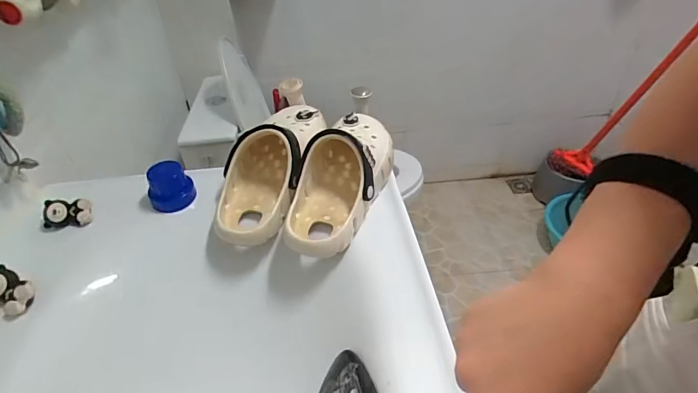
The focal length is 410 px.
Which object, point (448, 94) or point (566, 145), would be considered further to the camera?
point (566, 145)

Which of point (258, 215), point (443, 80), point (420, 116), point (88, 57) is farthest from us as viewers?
point (420, 116)

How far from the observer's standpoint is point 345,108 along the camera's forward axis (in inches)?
73.86

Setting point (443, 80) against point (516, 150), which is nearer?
point (443, 80)

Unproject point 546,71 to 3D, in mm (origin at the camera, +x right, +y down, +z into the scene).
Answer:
(786, -500, 1659)

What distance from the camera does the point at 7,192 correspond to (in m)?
0.550

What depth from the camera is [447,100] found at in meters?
1.602

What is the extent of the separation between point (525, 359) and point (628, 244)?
0.085 m

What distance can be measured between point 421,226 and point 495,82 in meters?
0.642

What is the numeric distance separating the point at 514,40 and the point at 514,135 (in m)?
0.500

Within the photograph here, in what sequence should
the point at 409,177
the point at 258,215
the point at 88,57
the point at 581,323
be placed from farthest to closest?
the point at 409,177 > the point at 88,57 > the point at 258,215 > the point at 581,323

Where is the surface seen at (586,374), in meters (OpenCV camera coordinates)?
(0.125, 0.094, 0.225)

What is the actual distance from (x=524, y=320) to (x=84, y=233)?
0.545 metres

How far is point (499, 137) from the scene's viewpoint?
184.7 centimetres

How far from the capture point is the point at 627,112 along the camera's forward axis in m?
1.465

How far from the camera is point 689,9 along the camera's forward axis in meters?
1.591

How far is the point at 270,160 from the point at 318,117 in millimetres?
98

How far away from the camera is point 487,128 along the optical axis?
1.797 meters

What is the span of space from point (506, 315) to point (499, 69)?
1508mm

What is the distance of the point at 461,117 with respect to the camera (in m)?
1.700

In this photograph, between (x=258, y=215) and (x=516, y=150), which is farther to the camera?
(x=516, y=150)

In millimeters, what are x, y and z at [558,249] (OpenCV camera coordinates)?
(123, 31, 248)

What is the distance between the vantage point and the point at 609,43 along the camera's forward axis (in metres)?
1.621
